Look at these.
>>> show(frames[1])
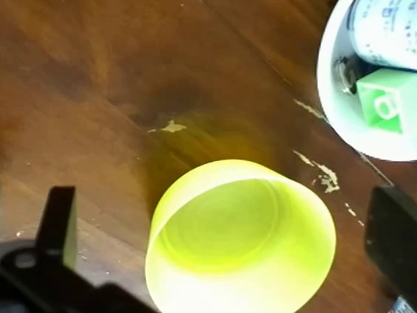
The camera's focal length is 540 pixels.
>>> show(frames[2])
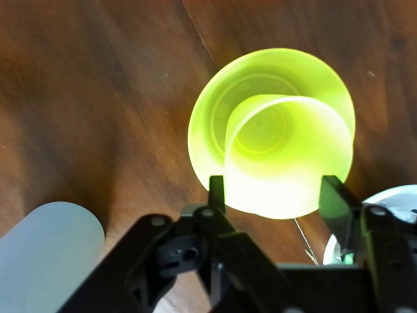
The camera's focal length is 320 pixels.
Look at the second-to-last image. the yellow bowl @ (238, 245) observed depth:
0.393 m
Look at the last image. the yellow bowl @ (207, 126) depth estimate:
0.259 m
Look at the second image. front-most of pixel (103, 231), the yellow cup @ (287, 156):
the yellow cup @ (287, 156)
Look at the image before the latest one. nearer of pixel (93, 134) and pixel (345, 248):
pixel (93, 134)
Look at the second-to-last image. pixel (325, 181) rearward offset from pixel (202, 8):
0.076 m
